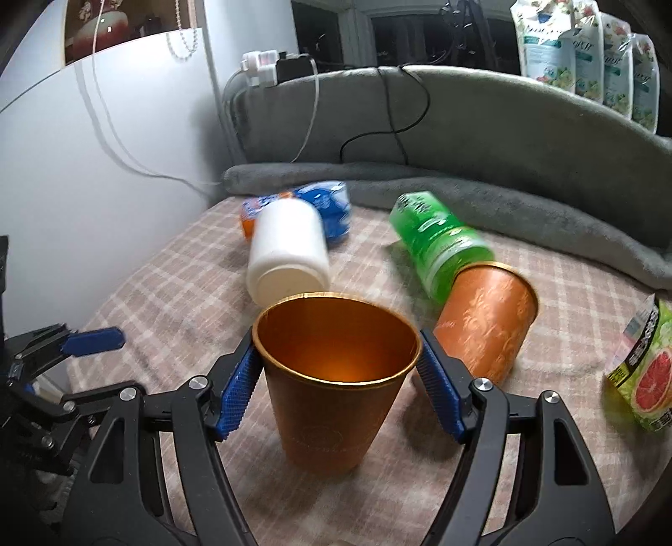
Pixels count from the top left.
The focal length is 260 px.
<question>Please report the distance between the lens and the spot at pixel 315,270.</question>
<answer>approx. 193 mm</answer>
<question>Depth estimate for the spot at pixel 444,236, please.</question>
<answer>approx. 186 mm</answer>
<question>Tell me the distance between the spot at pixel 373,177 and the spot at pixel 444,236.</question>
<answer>approx. 189 mm</answer>
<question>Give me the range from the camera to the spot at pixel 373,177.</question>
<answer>approx. 344 mm</answer>
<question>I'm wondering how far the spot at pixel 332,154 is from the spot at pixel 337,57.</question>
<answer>approx. 793 mm</answer>
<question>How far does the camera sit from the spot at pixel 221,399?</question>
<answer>approx. 66 mm</answer>
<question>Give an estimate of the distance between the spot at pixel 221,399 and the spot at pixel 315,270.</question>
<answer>approx. 134 mm</answer>
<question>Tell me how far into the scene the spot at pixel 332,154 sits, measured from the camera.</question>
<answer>approx. 383 mm</answer>
